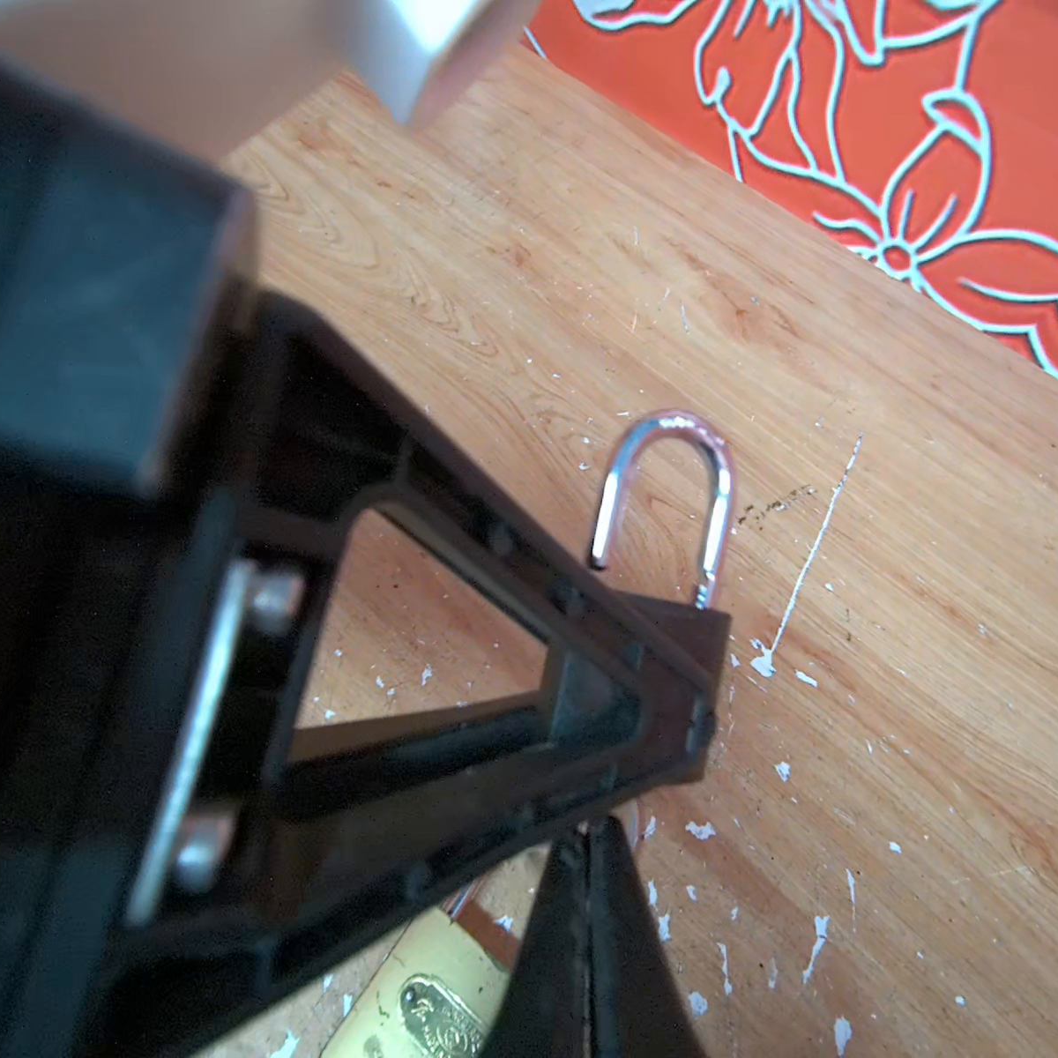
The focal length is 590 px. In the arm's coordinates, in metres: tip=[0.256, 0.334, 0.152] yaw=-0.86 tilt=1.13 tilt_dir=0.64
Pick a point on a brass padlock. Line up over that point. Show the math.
Brass padlock: pixel (421, 999)
Spot straight below the gripper: (521, 927)
Offset right in the image: about -0.030 m
Offset up in the image: about -0.018 m
Image right, in the arm's axes = (cos(yaw), sin(yaw)) = (cos(-0.86), sin(-0.86)) = (0.652, -0.758)
Image up, in the arm's axes = (-sin(yaw), cos(yaw)) = (0.758, 0.652)
Move = offset right * image right + offset up * image up = -0.030 * (0.652, -0.758) + (-0.018) * (0.758, 0.652) = (-0.033, 0.011) m
New position = tip + move = (0.256, 0.334) + (-0.033, 0.011) = (0.223, 0.345) m
Length of the move = sqrt((-0.033)^2 + 0.011^2) = 0.035 m
Already lined up (within 0.02 m)? 0.035 >= 0.02, so no
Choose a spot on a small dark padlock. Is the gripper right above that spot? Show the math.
Small dark padlock: pixel (686, 631)
Spot straight below the gripper: (521, 927)
Offset right in the image: about 0.015 m
Offset up in the image: about 0.028 m
Image right, in the arm's axes = (cos(yaw), sin(yaw)) = (cos(-0.86), sin(-0.86)) = (0.652, -0.758)
Image up, in the arm's axes = (-sin(yaw), cos(yaw)) = (0.758, 0.652)
Move = offset right * image right + offset up * image up = 0.015 * (0.652, -0.758) + 0.028 * (0.758, 0.652) = (0.031, 0.007) m
New position = tip + move = (0.256, 0.334) + (0.031, 0.007) = (0.287, 0.341) m
Length of the move = sqrt(0.031^2 + 0.007^2) = 0.032 m
Lined up (within 0.02 m)? 0.032 >= 0.02, so no
